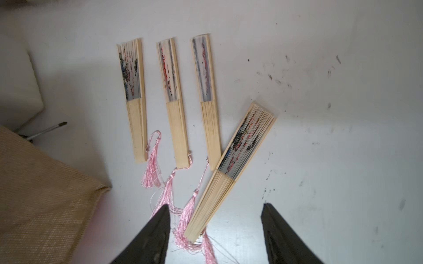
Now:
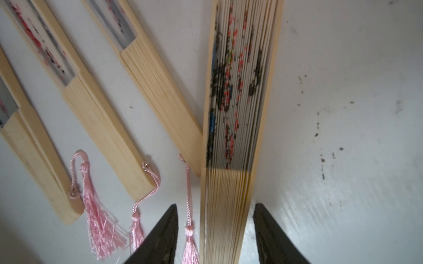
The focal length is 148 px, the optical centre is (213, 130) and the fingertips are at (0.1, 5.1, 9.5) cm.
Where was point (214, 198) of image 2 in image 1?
[214, 184]
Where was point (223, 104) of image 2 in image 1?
[235, 148]
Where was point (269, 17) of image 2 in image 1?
[265, 126]
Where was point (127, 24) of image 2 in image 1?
[210, 93]
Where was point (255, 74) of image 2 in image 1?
[252, 143]
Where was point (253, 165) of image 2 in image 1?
[236, 178]
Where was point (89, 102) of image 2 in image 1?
[177, 114]
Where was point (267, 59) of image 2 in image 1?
[259, 140]
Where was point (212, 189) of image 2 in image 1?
[215, 180]
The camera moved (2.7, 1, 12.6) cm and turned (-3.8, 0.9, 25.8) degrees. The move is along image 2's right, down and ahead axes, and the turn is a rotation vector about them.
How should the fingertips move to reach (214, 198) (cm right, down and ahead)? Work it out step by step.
Match in image 1: (214, 184)
Lens distortion: small
With the camera's turn undone = (214, 184) rotated by (3.8, -0.9, -25.8) degrees = (233, 168)
Parallax in y = 168 − 198 = -30 px
Pixels from centre = 168 − 130 = 38 px
Depth = (focal length × move down − pixels from centre × move ahead) ÷ parallax = (148 × 1 − 38 × 12.6) ÷ (-30) = (148 − 478.8) ÷ (-30) = -330.8 ÷ (-30) = 11.0 cm
Right of the camera ≈ 0.1 cm
Down from the camera ≈ 4.7 cm
Offset = (right, down, depth) − fingertips = (0.1, 4.7, 11.0) − (0.1, 5.1, 9.5) = (0.0, -0.4, 1.5) cm
Would the fingertips close on that exact spot? maybe
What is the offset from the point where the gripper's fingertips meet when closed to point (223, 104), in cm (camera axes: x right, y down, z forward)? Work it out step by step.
Match in image 1: (235, 148)
Lens distortion: small, but non-square pixels can throw off triangulation
Depth ≈ 9.5 cm
Right of the camera ≈ 0.6 cm
Down from the camera ≈ -1.5 cm
Offset = (right, down, depth) − fingertips = (0.6, -1.5, 9.5) − (0.1, 5.1, 9.5) = (0.5, -6.6, 0.0) cm
Would the fingertips close on that exact spot? no
